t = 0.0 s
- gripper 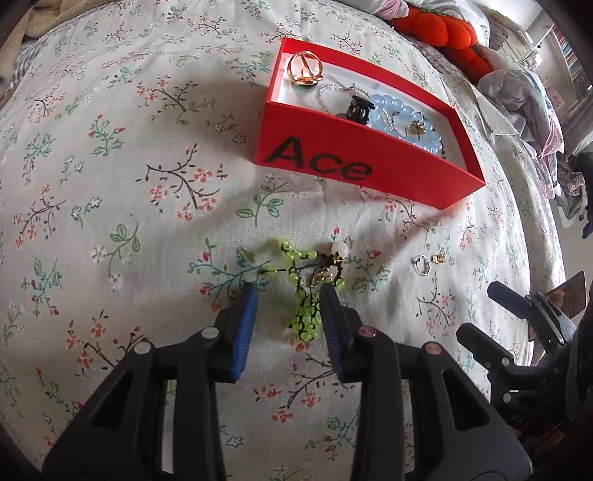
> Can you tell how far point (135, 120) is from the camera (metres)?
0.132 meters
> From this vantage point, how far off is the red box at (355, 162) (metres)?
0.139 meters
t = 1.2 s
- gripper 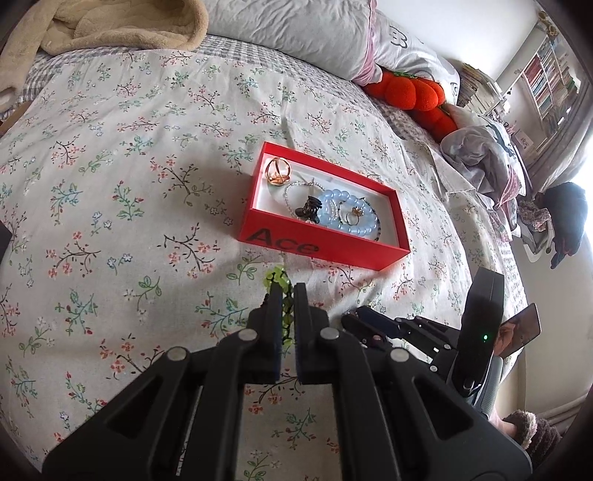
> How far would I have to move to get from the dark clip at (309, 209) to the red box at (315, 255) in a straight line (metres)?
0.055 meters
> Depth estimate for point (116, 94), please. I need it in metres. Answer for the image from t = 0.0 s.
0.132 meters
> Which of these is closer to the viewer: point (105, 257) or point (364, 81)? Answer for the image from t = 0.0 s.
point (105, 257)
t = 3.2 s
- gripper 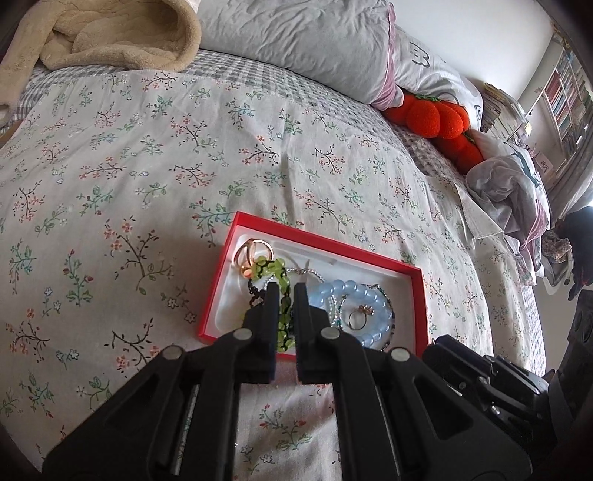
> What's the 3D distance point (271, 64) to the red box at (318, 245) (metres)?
0.584 meters
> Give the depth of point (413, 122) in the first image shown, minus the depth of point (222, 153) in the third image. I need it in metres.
-0.143 meters
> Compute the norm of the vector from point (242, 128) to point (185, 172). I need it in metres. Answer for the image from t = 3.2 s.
0.114 meters
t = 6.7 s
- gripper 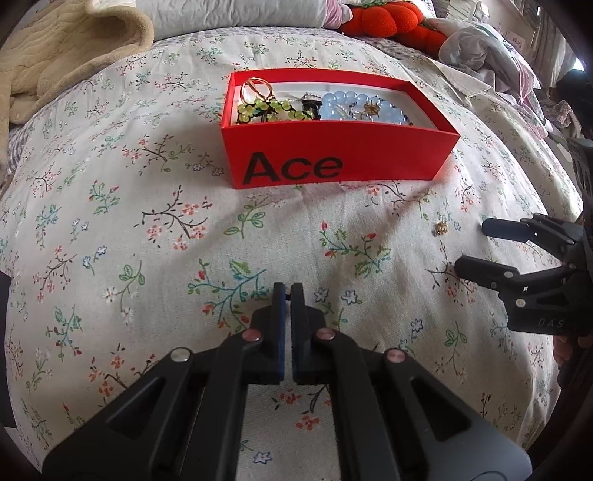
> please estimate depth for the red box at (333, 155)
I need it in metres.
0.146 meters
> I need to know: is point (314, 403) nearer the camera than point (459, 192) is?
yes
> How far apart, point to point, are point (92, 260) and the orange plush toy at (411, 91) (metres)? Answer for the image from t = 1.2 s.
0.953 meters
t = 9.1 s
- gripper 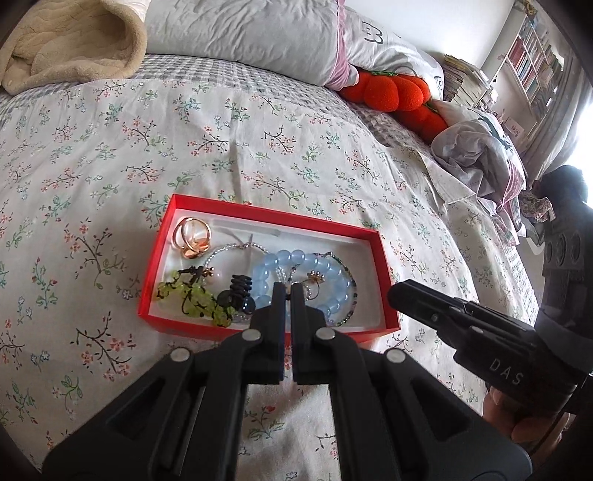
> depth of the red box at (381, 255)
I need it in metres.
0.184 meters
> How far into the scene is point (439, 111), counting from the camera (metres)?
0.644 meters
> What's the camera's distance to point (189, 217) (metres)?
0.161 meters
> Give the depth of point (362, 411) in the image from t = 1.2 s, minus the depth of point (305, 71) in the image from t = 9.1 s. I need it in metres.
-0.472 meters
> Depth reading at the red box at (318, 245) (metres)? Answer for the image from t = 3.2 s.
0.182 meters
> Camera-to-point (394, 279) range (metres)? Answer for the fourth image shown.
0.128 meters
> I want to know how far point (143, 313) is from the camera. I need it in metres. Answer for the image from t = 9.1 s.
0.104 meters
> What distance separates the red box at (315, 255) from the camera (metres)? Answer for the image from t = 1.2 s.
0.239 meters
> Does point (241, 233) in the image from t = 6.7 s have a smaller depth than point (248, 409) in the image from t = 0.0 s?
no
